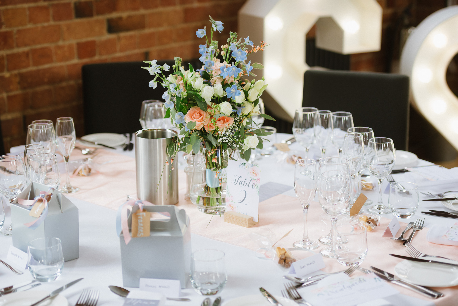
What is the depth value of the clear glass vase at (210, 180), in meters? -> Approx. 1.761 m.
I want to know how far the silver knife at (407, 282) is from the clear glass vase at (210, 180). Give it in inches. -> Approx. 22.1 in.
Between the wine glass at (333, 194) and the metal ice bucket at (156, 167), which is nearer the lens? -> The wine glass.
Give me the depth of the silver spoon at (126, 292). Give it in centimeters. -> Approx. 139.4 cm.
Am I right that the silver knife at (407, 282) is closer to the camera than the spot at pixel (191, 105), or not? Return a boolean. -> True
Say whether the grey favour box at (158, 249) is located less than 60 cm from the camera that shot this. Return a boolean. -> False
